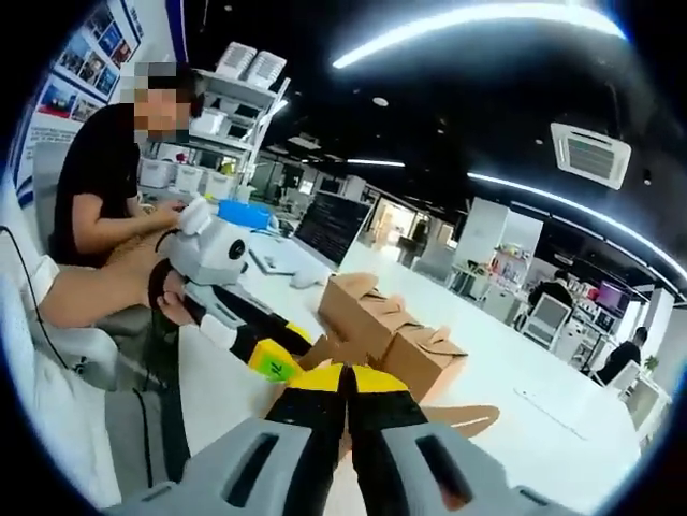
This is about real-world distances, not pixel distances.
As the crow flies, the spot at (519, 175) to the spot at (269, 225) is 12.6 feet.
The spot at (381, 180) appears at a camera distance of 17.6 feet.
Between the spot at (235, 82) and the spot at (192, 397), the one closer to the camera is the spot at (192, 397).
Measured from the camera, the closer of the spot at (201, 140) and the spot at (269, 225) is the spot at (269, 225).
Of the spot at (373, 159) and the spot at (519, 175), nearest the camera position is the spot at (519, 175).
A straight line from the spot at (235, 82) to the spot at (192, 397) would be 7.3 feet long.
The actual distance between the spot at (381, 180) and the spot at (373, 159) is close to 1.8 feet.
